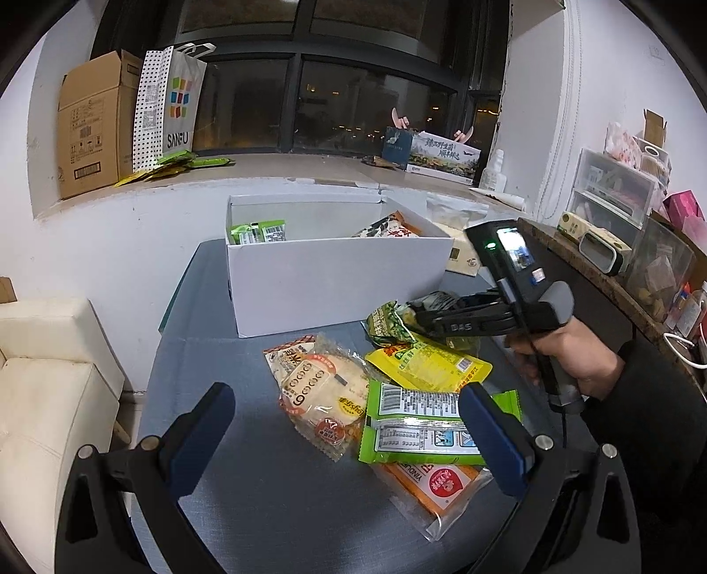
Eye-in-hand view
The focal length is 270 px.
For this image, determine the depth of point column 395, row 190. Measure in inches. Format: JSON

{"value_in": 22}

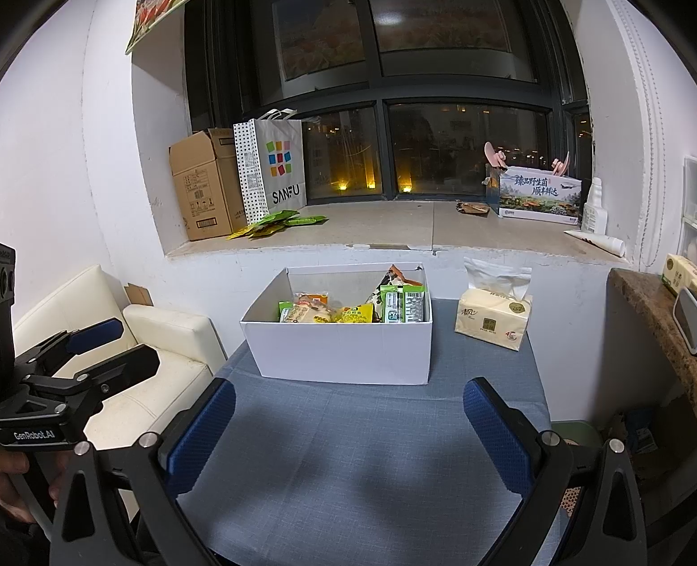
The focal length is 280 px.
For this image, determine the depth of point column 204, row 272. Measure in inches. Format: JSON

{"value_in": 32}

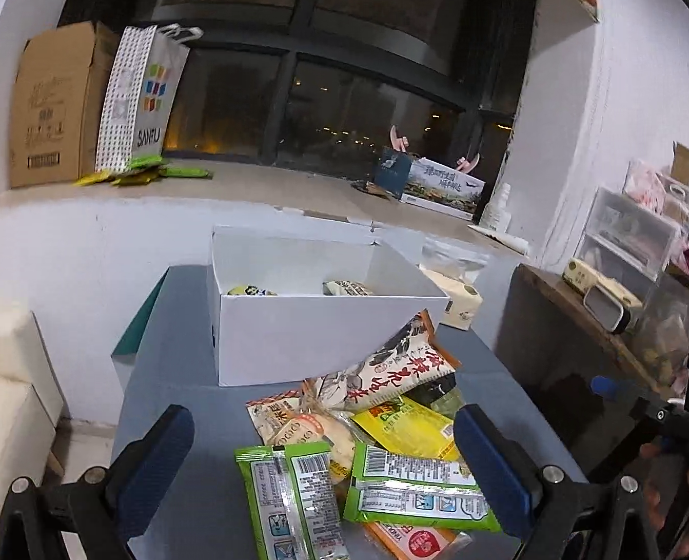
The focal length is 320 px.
For this image, determine the depth of point column 236, row 58. Measure in inches. Format: JSON

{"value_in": 32}

